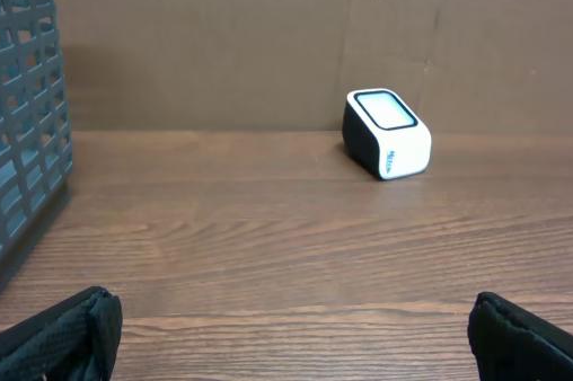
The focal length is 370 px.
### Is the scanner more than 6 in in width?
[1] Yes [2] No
2

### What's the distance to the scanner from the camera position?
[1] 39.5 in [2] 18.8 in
2

